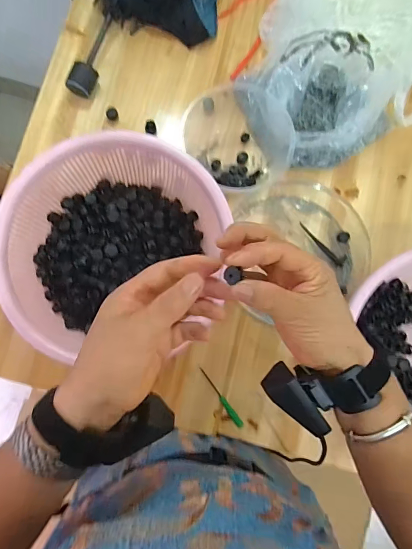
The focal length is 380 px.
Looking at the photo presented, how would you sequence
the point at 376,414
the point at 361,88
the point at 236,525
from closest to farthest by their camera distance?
the point at 236,525 → the point at 376,414 → the point at 361,88

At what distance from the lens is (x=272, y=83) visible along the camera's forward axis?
1.728ft

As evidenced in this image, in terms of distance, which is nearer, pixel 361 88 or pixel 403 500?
pixel 403 500

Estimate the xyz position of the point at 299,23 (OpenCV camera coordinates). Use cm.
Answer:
(13.8, -37.0, 56.5)

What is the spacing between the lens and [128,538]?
8.57 inches

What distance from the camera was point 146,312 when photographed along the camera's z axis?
0.887ft

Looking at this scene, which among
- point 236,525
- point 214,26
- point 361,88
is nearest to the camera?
point 236,525

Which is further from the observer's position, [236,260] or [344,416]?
[344,416]

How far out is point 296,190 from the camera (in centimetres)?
56.1

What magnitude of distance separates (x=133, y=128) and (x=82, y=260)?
223 millimetres

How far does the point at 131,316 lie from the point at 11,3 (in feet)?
4.61

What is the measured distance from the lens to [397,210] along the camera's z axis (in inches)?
22.47

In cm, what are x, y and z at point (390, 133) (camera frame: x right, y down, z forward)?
(27.9, -21.4, 58.2)

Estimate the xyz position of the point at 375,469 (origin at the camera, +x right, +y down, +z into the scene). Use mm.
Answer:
(143, 164, 322)

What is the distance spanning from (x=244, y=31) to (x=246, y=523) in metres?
0.65

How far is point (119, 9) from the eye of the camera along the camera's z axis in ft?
1.87

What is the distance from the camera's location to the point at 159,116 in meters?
0.58

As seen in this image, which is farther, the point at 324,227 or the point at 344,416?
the point at 324,227

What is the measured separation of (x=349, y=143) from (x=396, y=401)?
0.37 m

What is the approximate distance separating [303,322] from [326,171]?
0.36 m

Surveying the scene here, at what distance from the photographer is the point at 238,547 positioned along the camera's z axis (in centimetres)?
23.4

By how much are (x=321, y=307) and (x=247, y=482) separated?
0.19m

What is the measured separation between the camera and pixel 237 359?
0.54m
